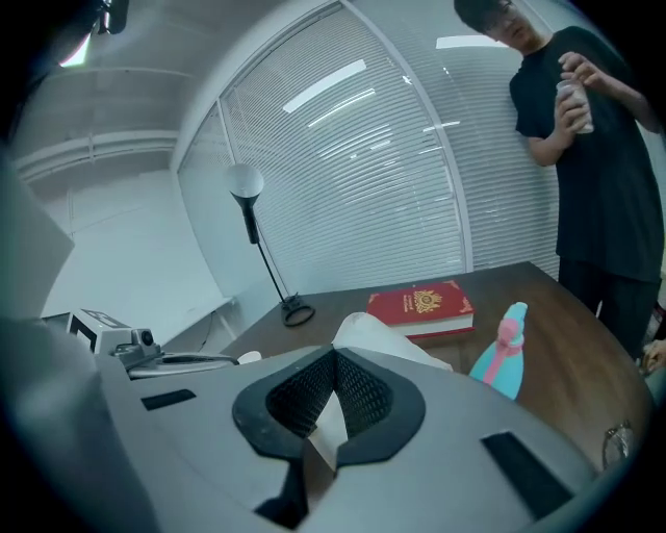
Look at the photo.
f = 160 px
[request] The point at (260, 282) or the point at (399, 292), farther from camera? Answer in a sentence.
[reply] Of the two, the point at (260, 282) and the point at (399, 292), the farther is the point at (260, 282).
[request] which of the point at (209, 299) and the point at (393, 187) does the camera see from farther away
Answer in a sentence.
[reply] As for the point at (209, 299) and the point at (393, 187), the farther away is the point at (209, 299).
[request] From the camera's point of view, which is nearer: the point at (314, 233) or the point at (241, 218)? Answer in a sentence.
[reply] Checking the point at (314, 233) against the point at (241, 218), the one with less depth is the point at (314, 233).
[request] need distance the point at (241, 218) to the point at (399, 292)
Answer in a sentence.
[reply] The straight-line distance between the point at (241, 218) and the point at (399, 292) is 111.0 centimetres.
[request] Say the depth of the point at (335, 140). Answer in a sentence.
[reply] The point at (335, 140) lies at roughly 59.1 centimetres from the camera.
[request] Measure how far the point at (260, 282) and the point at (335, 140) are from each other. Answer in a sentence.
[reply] Measured point to point, the point at (260, 282) and the point at (335, 140) are 108.5 centimetres apart.
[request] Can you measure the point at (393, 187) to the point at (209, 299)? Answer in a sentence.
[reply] The distance of the point at (393, 187) from the point at (209, 299) is about 199.7 centimetres.
